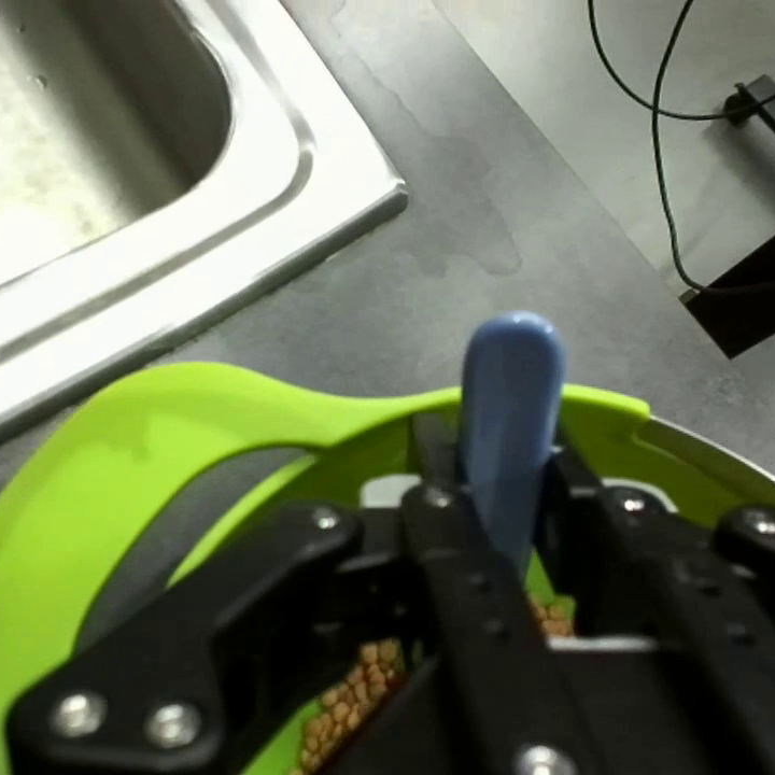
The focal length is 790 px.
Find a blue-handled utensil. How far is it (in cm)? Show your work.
Pixel: (513, 414)
Edge pixels: (459, 434), (553, 449)
Apparent size = sqrt((553 - 459)**2 + (449 - 434)**2) = 95 px
True size ~ 1.8 cm
Depth = focal length * true size / apparent size = 790 * 1.8 / 95 = 15.0 cm
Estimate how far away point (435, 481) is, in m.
0.134
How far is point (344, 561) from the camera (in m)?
0.117
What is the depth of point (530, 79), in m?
1.474
